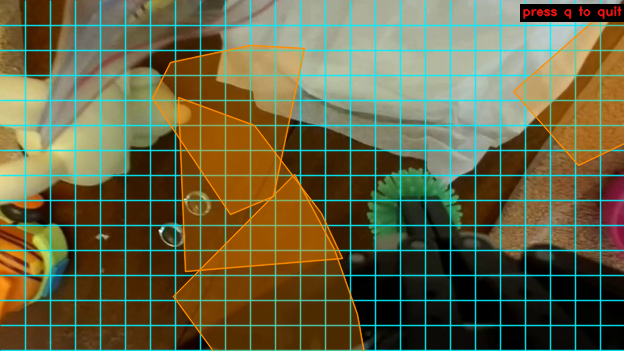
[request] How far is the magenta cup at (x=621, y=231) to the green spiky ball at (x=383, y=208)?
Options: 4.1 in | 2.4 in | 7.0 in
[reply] 7.0 in
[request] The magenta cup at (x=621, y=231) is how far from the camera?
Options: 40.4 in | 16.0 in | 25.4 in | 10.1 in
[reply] 10.1 in
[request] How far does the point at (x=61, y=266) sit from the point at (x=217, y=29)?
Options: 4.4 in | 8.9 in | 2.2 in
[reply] 8.9 in
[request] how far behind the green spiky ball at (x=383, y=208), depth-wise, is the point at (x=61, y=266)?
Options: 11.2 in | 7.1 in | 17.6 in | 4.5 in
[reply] 7.1 in
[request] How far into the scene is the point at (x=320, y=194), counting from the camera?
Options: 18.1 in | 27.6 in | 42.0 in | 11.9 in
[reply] 11.9 in
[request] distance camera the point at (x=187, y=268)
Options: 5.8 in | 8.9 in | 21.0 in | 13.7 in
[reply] 13.7 in
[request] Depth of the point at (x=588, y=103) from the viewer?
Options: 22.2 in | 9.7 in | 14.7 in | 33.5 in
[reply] 9.7 in
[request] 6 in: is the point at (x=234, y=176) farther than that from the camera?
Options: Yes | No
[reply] Yes
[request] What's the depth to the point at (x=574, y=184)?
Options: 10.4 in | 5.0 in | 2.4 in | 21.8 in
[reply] 10.4 in
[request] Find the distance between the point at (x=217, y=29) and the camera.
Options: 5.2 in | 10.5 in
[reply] 10.5 in
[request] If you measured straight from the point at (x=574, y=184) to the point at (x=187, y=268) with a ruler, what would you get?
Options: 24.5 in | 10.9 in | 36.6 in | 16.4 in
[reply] 10.9 in
